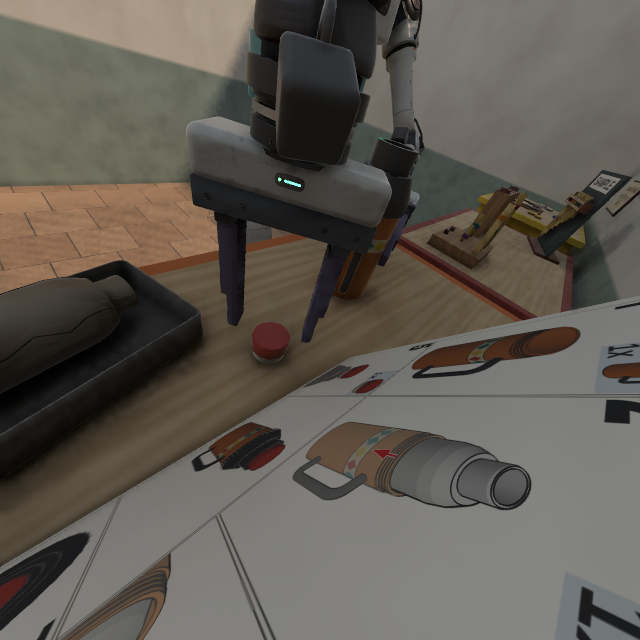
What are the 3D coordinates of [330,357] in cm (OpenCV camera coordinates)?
(1.5, 5.3, 33.4)

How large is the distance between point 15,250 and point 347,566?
6.963 feet

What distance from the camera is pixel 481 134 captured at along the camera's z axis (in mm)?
1911

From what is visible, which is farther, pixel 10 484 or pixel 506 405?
pixel 10 484

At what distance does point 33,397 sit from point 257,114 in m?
0.300

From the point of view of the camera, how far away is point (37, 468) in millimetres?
186

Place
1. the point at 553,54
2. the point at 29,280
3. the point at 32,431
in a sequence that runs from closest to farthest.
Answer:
the point at 32,431 → the point at 29,280 → the point at 553,54

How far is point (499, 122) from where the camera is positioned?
1818 mm

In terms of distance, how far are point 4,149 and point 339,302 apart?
2.623 meters

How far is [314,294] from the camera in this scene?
0.232 metres

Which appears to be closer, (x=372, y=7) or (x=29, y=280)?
(x=372, y=7)

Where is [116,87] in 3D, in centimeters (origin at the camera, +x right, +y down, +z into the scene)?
(-147.3, -168.3, 171.9)

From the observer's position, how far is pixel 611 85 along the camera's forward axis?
1443 millimetres

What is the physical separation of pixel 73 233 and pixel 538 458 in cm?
223.7

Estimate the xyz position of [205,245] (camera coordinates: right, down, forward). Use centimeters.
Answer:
(-84.8, -55.2, 175.9)

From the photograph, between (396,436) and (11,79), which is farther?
(11,79)

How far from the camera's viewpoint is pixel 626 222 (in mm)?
968

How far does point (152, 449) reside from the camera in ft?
0.696

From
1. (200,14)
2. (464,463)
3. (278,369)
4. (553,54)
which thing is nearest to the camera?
(464,463)

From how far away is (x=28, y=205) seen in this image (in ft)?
5.166

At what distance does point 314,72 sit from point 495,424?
123 millimetres

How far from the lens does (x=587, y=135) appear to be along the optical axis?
5.153ft

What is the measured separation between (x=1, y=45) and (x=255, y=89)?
8.440 feet
